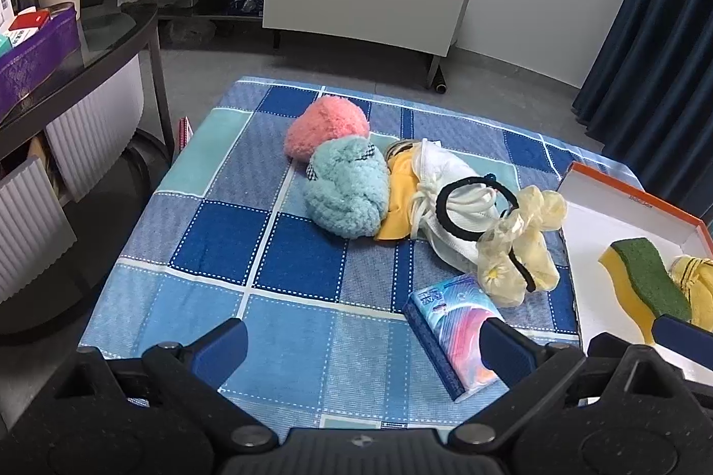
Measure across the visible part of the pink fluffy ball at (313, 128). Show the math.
True size ≈ 7.0 cm
Endpoints: (284, 140), (361, 109)
Apparent size = √((361 − 284)² + (140 − 109)²) = 83 px
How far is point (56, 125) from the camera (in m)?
0.349
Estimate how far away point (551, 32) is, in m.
1.358
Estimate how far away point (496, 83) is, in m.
1.484
